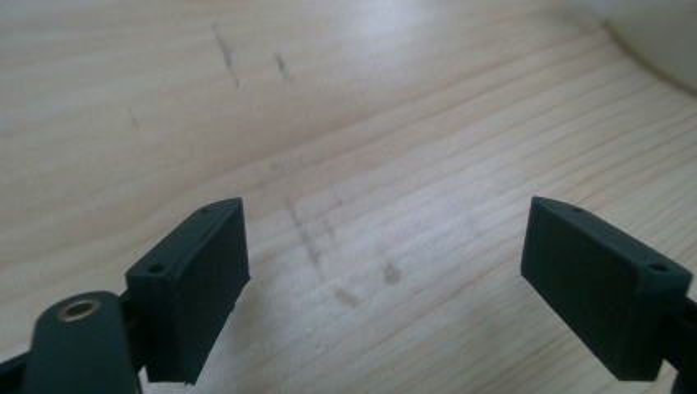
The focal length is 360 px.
> Please report the distance between the lens and the spot at pixel (418, 53). (Unit: centimetres) Format: JSON
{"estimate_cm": 16.5}
> Estimate how far from the lens the spot at pixel (467, 225) is. (Unit: centimetres) Format: JSON
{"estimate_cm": 12.5}
> In terms of depth, which comes first from the camera: the spot at pixel (424, 104) or the spot at pixel (526, 33)? Format: JSON
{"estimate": "spot at pixel (424, 104)"}
> What's the 3D distance the spot at pixel (424, 104) to the spot at pixel (418, 53)? (Unit: centimetres) Format: JSON
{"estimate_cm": 3.1}
> Please report the distance between the lens and the spot at pixel (17, 104). (Unit: centimetres) Format: JSON
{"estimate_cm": 13.8}
> For the log: distance between the spot at pixel (17, 104) and the spot at pixel (526, 33)? (Unit: centimetres) Format: JSON
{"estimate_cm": 22.6}
> Would you say the spot at pixel (207, 363) lies more than 14 cm from where the camera is? Format: JSON
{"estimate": false}
